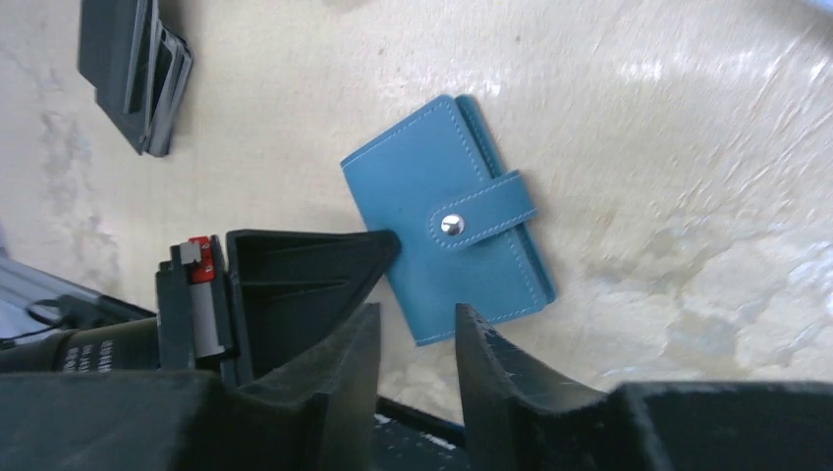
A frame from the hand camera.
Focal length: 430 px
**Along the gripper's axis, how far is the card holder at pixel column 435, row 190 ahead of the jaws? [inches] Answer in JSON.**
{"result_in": 2.8}

